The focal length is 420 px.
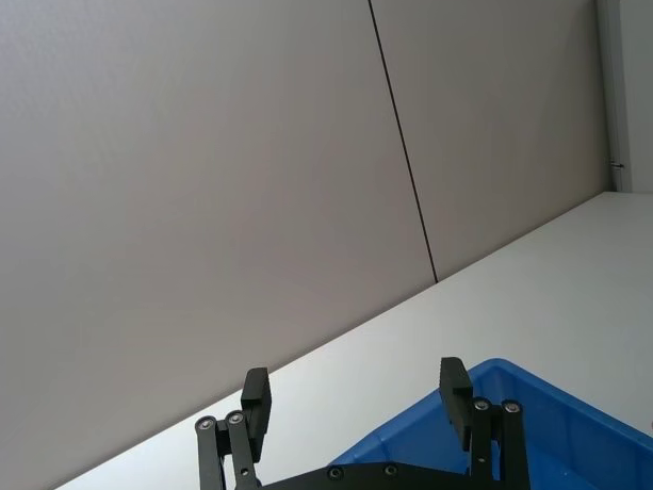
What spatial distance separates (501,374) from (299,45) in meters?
0.42

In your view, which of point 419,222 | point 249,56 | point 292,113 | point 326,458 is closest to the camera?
point 326,458

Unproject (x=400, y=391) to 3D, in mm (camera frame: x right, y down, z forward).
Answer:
(78, 154, 445)

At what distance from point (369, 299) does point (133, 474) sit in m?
0.34

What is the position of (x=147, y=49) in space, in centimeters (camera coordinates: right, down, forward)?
(-18.7, -20.4, 43.2)

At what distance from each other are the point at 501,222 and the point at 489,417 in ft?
1.96

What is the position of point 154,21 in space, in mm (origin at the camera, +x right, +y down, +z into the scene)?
(-179, -233, 431)

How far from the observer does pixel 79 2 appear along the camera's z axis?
40.1cm

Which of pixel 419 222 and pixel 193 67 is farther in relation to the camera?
pixel 419 222

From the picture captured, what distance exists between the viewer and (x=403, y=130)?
0.58 metres

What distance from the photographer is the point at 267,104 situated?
1.622ft

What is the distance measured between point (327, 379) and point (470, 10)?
542mm

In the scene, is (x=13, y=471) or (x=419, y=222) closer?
(x=13, y=471)

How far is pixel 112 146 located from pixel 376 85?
33.0 cm

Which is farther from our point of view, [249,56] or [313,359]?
[313,359]

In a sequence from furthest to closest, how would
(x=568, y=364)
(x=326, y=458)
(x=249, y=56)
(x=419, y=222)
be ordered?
(x=419, y=222)
(x=249, y=56)
(x=568, y=364)
(x=326, y=458)

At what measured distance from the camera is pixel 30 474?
0.44 metres

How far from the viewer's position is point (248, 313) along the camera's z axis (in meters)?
0.52

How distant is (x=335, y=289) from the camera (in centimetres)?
57.3

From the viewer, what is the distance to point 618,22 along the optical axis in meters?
0.63

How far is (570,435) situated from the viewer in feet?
0.95

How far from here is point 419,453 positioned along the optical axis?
12.30 inches

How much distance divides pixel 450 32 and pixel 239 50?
30.5 cm
